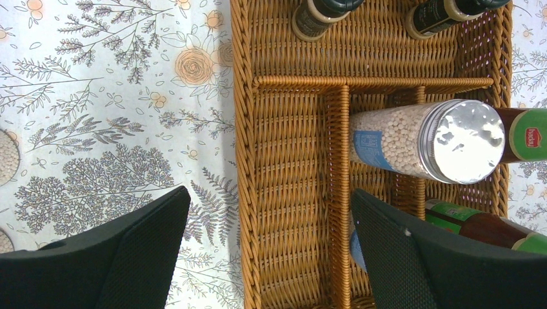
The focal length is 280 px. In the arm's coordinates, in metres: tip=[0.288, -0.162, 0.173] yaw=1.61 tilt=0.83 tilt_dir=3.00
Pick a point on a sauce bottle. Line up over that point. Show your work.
Sauce bottle: pixel (525, 120)
Going straight down, the gripper lands at: (249, 171)
Offset right in the image ≈ 0.193 m
Offset up in the image ≈ 0.042 m
Image right, in the arm's axes = (cos(yaw), sin(yaw)) = (cos(1.61), sin(1.61)) = (-0.039, 0.999)
Image up, in the arm's axes = (-sin(yaw), cos(yaw)) = (-0.999, -0.039)
Move = offset right · image right + offset up · image up = 0.193 · (-0.039, 0.999) + 0.042 · (-0.999, -0.039) = (-0.049, 0.191) m
Goal = tip + move = (0.288, -0.162) + (-0.049, 0.191) = (0.239, 0.029) m
Distance to move = √((-0.049)² + 0.191²) = 0.197 m
Lined up before the move (within 0.02 m)? 0.197 ≥ 0.02, so no
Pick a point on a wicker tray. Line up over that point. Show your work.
Wicker tray: pixel (369, 67)
Going straight down, the gripper lands at: (249, 171)
Offset right in the image ≈ 0.146 m
Offset up in the image ≈ 0.113 m
Image right, in the arm's axes = (cos(yaw), sin(yaw)) = (cos(1.61), sin(1.61)) = (-0.039, 0.999)
Image up, in the arm's axes = (-sin(yaw), cos(yaw)) = (-0.999, -0.039)
Move = offset right · image right + offset up · image up = 0.146 · (-0.039, 0.999) + 0.113 · (-0.999, -0.039) = (-0.119, 0.141) m
Goal = tip + move = (0.288, -0.162) + (-0.119, 0.141) = (0.169, -0.021) m
Distance to move = √((-0.119)² + 0.141²) = 0.185 m
Lined up before the move (within 0.02 m)? 0.185 ≥ 0.02, so no
